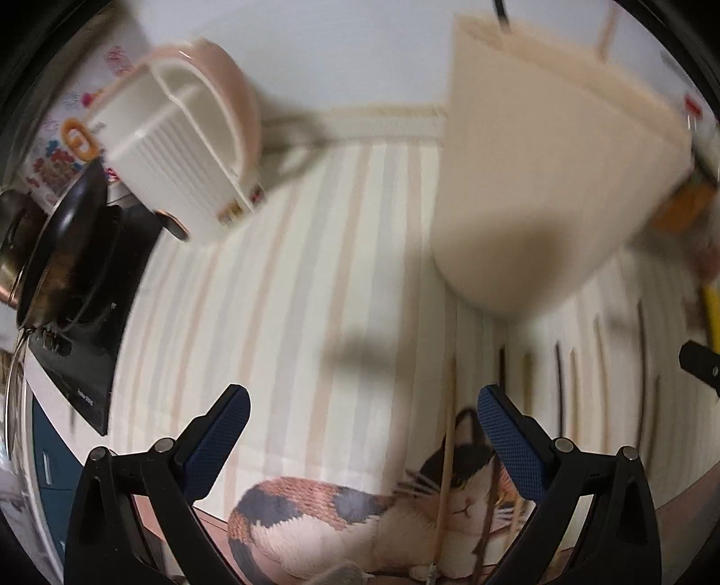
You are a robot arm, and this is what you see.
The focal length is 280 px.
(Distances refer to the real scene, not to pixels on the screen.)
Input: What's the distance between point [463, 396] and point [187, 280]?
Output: ~33.5 centimetres.
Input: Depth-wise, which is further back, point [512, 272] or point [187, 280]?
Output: Point [187, 280].
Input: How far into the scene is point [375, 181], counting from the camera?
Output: ~30.7 centimetres.
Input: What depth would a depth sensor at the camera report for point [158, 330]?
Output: ~27.5 centimetres.
